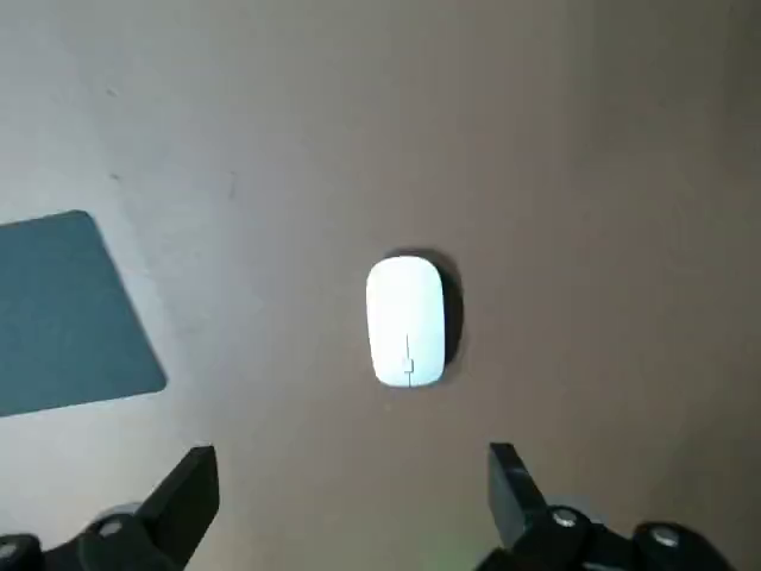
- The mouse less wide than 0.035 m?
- No
